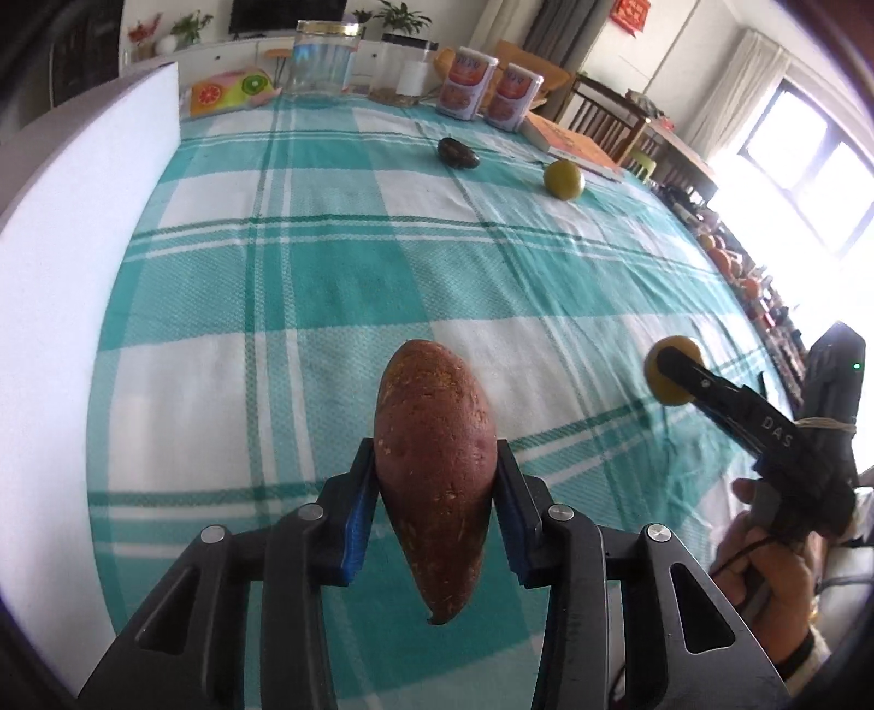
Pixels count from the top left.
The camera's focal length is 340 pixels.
Applying a synthetic depth-of-field filter focused right near the lens, which would lose less detail, the sweet potato or the yellow-green round fruit @ (x=562, y=178)?
the sweet potato
If a function returns true when its first argument is nearer the camera, does `check(the sweet potato, the yellow-green round fruit @ (x=562, y=178))` return true?
yes
